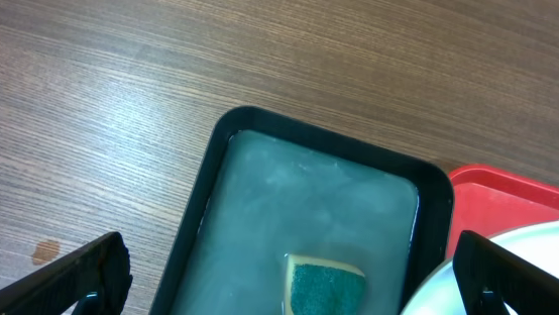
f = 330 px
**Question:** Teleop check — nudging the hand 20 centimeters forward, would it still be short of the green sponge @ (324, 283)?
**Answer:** no

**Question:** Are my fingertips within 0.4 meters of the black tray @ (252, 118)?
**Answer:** yes

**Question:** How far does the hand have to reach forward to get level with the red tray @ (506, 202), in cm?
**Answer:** 16.3 centimeters

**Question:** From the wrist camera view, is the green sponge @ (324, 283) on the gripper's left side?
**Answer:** no

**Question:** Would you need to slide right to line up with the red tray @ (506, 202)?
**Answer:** yes

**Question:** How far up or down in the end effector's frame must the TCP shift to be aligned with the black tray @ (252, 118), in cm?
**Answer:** down by 2.9 centimeters

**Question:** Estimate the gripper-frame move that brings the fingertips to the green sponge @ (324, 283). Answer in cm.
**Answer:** right by 2.3 centimeters, down by 12.4 centimeters and forward by 9.0 centimeters

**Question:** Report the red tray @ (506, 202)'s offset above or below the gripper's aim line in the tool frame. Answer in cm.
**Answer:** down by 11.0 centimeters

